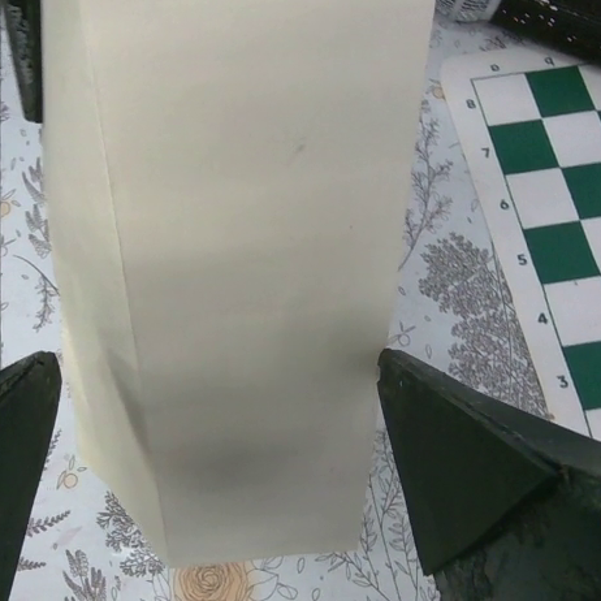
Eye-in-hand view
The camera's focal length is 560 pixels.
how far from the paper at x=236, y=81 are the gripper tips right now
Answer in a sentence. Answer: It's 7.2 cm.
